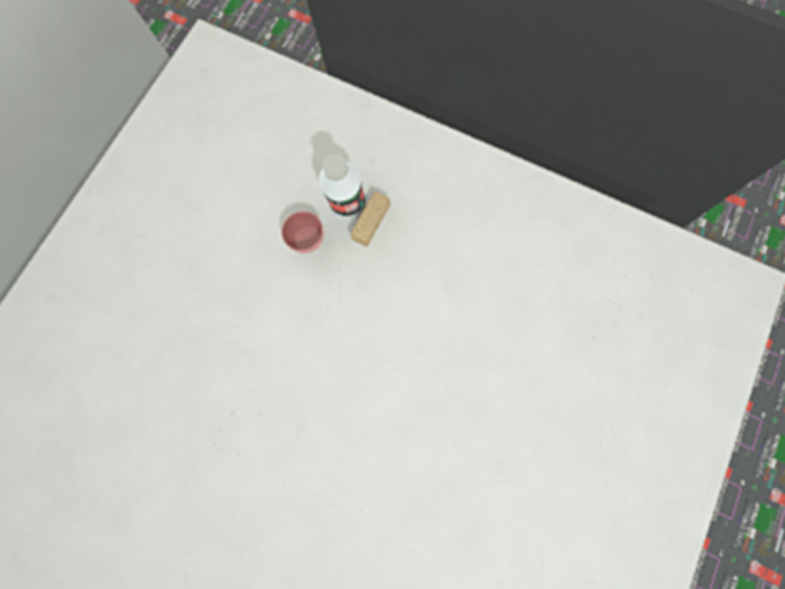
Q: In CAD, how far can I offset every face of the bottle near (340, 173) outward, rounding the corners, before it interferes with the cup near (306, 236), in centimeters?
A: 2.3
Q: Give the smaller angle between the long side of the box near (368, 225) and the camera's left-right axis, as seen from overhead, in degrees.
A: 63
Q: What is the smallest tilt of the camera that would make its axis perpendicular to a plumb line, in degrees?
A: 79
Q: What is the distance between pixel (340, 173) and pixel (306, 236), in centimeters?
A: 14.6
